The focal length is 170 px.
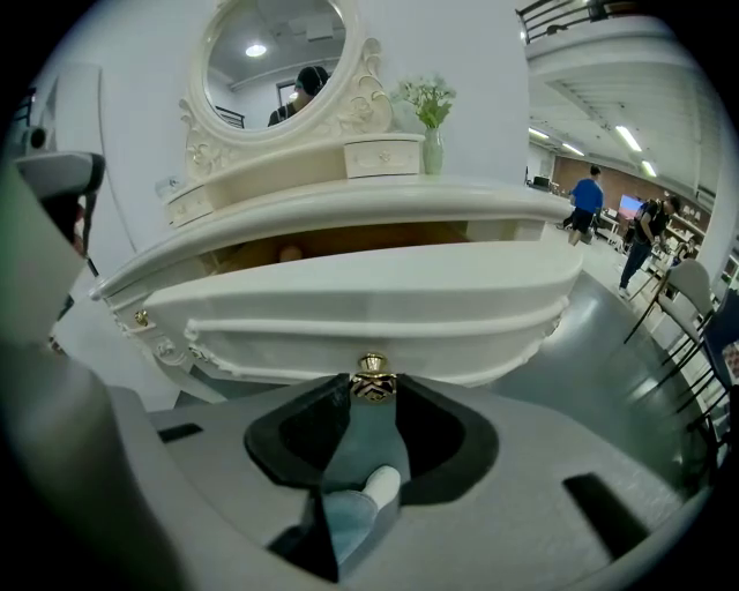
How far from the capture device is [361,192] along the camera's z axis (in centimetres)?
12.8

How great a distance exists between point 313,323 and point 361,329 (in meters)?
0.031

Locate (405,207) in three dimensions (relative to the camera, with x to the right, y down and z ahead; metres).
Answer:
(0.028, -0.068, 0.131)

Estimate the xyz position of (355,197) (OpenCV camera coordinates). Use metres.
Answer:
(-0.012, -0.074, 0.128)

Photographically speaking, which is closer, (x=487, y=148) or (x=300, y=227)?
(x=300, y=227)

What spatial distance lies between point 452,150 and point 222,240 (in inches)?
24.63

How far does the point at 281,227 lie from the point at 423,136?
15.54 inches

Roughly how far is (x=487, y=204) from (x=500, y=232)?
85 millimetres

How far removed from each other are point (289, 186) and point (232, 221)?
1.234ft

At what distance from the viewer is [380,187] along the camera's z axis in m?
0.129

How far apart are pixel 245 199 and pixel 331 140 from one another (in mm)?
304

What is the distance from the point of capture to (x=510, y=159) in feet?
1.484

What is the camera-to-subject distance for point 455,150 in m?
0.426

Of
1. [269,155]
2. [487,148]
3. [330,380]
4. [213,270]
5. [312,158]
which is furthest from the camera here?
[487,148]

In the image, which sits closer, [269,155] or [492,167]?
[269,155]

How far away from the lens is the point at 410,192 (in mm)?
127

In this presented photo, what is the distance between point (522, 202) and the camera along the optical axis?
0.135m

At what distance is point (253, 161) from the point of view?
31.1 centimetres

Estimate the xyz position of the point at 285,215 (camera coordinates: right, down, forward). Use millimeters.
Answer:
(-72, -65, 133)

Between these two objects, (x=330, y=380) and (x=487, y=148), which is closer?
(x=330, y=380)

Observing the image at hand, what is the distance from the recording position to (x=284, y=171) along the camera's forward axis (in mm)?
377

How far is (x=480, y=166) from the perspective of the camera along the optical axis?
463 millimetres

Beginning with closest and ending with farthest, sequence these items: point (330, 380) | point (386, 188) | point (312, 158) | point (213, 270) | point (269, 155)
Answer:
point (330, 380) → point (386, 188) → point (213, 270) → point (269, 155) → point (312, 158)
